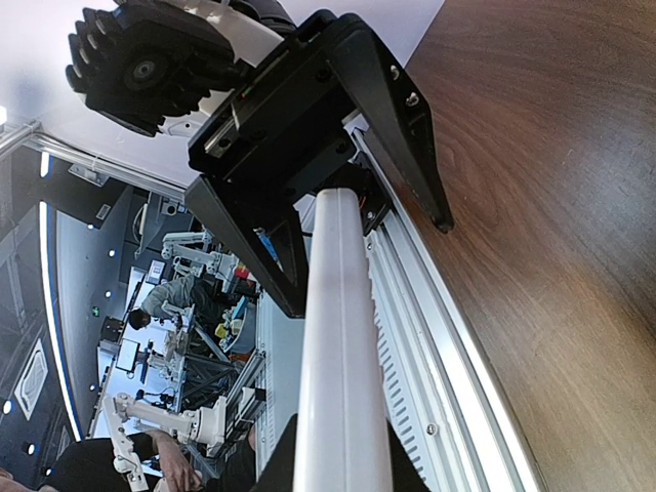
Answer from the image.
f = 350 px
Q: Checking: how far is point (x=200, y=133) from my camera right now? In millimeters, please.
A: ~157 millimeters
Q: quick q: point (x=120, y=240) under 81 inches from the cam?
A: Nope
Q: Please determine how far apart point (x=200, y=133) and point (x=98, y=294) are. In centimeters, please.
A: ~522.9 centimeters
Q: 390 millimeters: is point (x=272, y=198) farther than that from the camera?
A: Nope
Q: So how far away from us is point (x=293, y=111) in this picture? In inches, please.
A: ~5.6 inches
